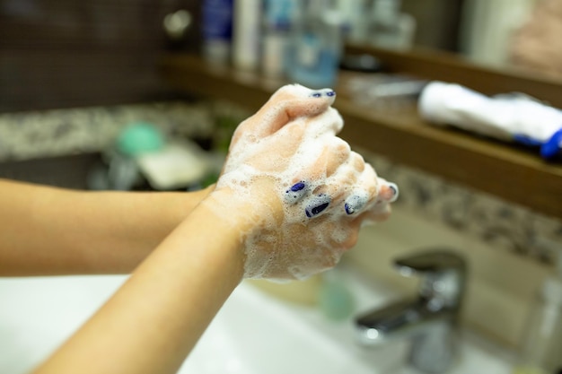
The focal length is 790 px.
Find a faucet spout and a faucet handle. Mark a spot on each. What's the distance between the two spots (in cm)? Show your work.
Faucet spout: pixel (400, 322), depth ≈ 85.4 cm
Faucet handle: pixel (436, 275), depth ≈ 87.1 cm
Offset in the image plane ≈ 6.5 cm
Depth offset = 87.1 − 85.4 = 1.7 cm
Straight-line distance = √(offset in the image plane² + depth offset²) = √(6.5² + 1.7²) = 6.7 cm
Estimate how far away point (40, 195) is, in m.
0.75
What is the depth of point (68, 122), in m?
1.11
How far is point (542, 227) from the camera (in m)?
0.87
